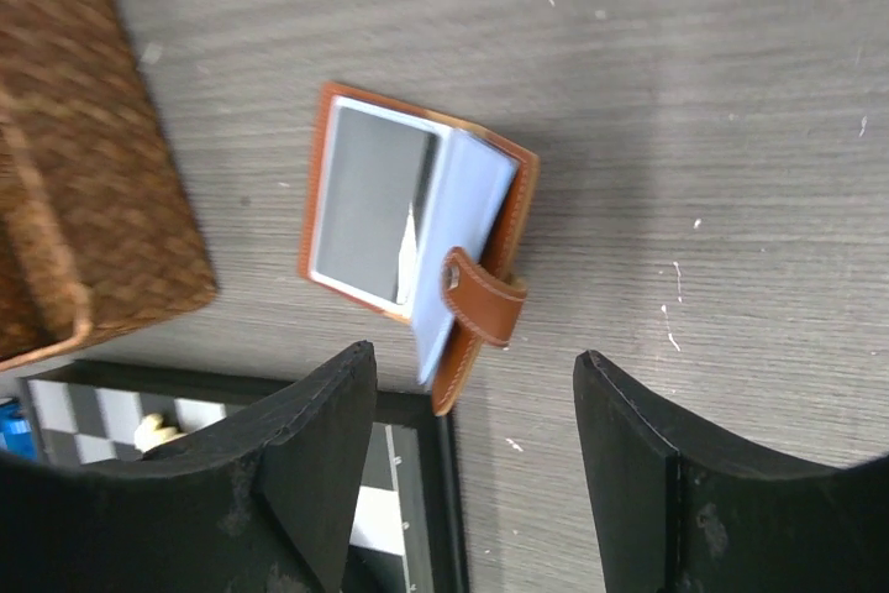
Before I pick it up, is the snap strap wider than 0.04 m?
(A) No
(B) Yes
A
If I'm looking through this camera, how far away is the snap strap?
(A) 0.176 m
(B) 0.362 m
A
